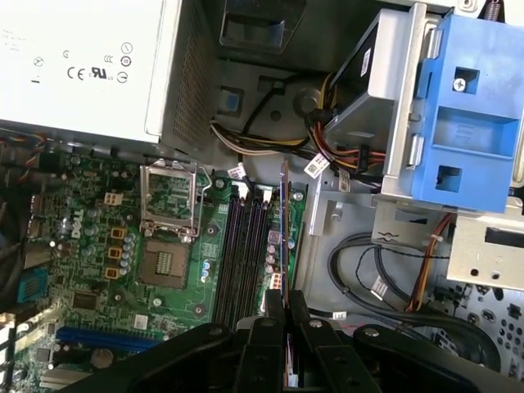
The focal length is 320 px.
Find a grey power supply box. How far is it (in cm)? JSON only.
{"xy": [82, 65], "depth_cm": 14.8}
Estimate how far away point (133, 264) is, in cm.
29.5
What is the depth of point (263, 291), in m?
0.293
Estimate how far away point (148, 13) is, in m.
0.148
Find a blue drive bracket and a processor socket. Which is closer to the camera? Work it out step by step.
Blue drive bracket: at (467, 122), depth ≈ 14.6 cm
Processor socket: at (168, 261), depth ≈ 29.5 cm
Compare the depths: 14.6 < 29.5
Closer: blue drive bracket
